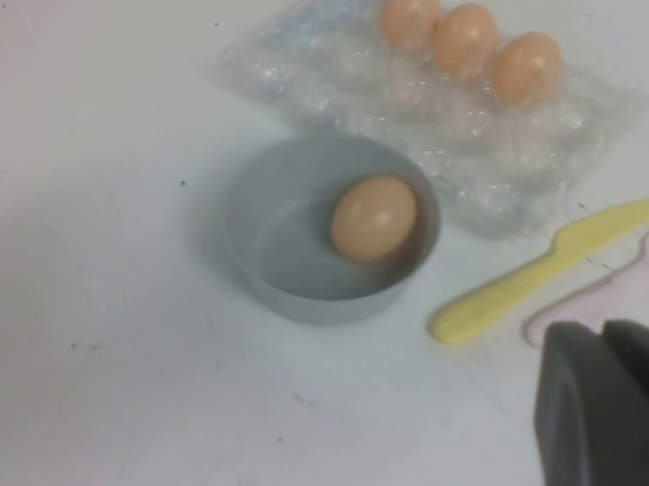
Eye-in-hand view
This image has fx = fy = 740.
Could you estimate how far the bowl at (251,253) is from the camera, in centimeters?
43.5 cm or so.
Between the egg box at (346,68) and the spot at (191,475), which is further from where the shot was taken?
The egg box at (346,68), it's more distant.
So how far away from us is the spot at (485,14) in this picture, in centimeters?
Roughly 47.9 cm.
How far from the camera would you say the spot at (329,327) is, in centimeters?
It's about 41.1 cm away.
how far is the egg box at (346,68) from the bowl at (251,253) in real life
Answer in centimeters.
Roughly 16.9 cm.
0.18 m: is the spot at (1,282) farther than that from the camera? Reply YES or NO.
YES
